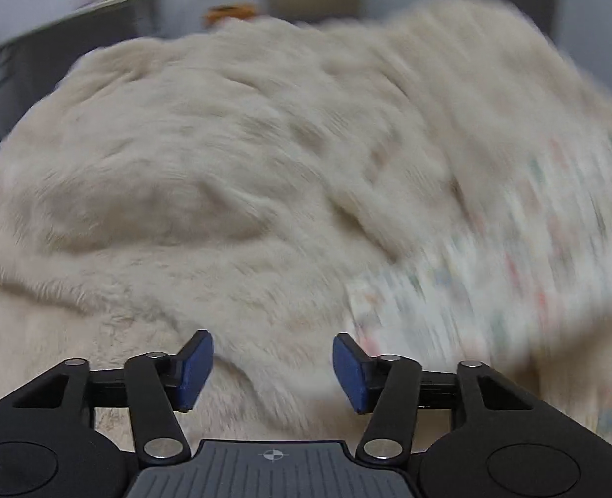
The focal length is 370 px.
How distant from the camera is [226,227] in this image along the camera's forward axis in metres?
0.40

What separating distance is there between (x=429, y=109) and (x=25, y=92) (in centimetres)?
217.0

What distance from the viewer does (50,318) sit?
0.30 m

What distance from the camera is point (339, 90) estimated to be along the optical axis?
585mm

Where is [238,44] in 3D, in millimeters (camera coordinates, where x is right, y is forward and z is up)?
(-163, 835, 524)

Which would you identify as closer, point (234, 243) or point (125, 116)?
point (234, 243)

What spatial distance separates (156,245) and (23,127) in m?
0.55

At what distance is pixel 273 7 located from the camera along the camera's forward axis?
1.30 metres

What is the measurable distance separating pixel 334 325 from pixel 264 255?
0.375 ft

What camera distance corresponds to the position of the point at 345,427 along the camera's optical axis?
24.8 cm

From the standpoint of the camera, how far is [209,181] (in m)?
0.39

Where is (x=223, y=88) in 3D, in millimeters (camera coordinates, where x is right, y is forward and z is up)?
(-154, 652, 308)

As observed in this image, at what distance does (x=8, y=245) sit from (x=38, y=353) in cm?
14.9

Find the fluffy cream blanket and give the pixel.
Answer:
(168, 180)

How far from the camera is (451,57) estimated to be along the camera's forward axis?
1.832ft

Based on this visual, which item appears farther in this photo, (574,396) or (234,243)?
(234,243)

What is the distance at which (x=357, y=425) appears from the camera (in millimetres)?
247
